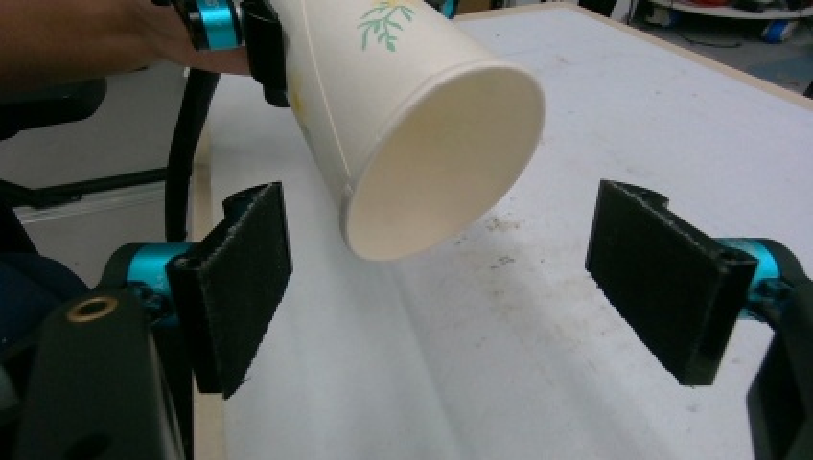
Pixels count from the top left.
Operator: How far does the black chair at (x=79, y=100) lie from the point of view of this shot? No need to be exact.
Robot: I'd say 0.35 metres.
